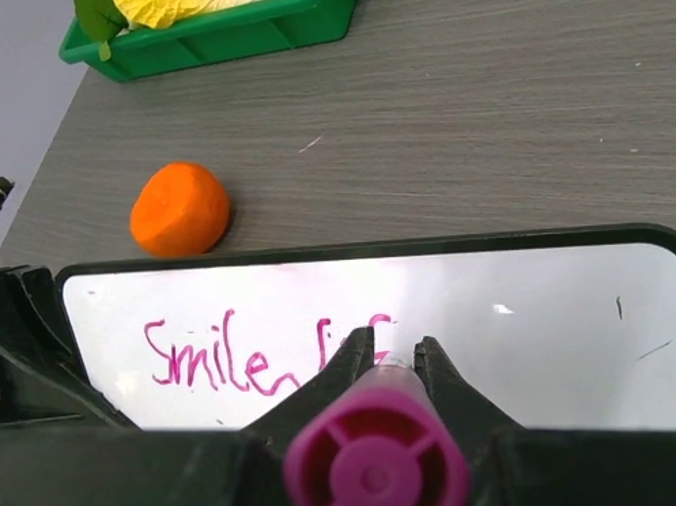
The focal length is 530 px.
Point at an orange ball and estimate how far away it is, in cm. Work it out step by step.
Pixel: (178, 218)
Edge pixels: (132, 209), (229, 209)
Size in the image = 229 - 132 = 97 px
Real size: about 8.1 cm
Depth = focal length * real size / size in the image = 530 * 8.1 / 97 = 44.3 cm
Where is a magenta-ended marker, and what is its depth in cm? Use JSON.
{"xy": [376, 469], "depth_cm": 5.0}
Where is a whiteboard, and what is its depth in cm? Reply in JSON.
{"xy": [574, 336], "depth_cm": 17.6}
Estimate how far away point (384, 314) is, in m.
0.20
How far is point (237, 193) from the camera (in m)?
0.47
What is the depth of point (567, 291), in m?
0.17
